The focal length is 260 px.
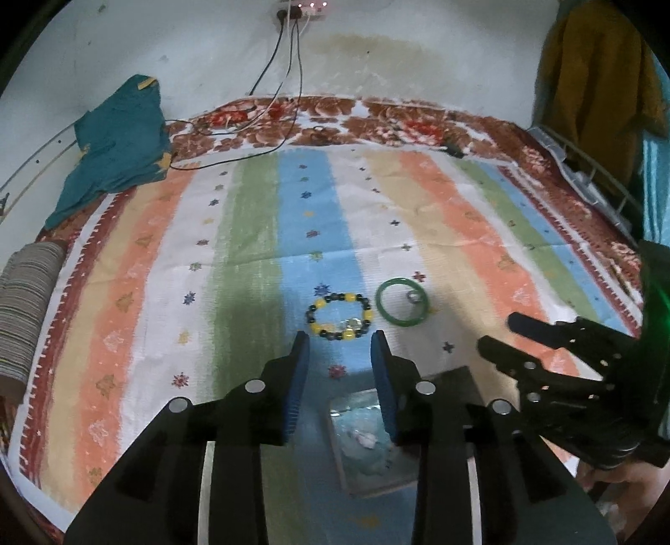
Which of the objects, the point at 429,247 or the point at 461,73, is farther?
the point at 461,73

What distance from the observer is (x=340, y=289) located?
0.35 metres

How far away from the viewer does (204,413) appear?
6.7cm

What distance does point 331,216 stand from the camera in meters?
0.45

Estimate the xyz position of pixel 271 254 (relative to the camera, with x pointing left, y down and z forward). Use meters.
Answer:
(0.104, -0.035, 0.380)

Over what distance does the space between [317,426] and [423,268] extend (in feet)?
0.88

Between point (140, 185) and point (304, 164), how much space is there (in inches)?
17.92

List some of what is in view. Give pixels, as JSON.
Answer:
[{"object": "pale blue beads", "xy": [364, 457]}, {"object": "teal cloth", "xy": [117, 143]}]

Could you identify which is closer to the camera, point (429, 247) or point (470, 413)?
point (470, 413)

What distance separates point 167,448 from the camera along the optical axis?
0.05 m

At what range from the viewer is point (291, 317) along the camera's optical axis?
314 millimetres

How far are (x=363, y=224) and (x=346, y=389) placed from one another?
0.27 meters

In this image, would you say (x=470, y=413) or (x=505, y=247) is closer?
(x=470, y=413)

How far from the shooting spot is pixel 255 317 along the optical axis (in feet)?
1.01

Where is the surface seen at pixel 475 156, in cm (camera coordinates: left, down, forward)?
(-47.1, -42.1, 73.5)

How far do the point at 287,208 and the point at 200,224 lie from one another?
165mm

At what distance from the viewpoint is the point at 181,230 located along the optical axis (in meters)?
0.40

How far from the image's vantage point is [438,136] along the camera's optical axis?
29.53 inches
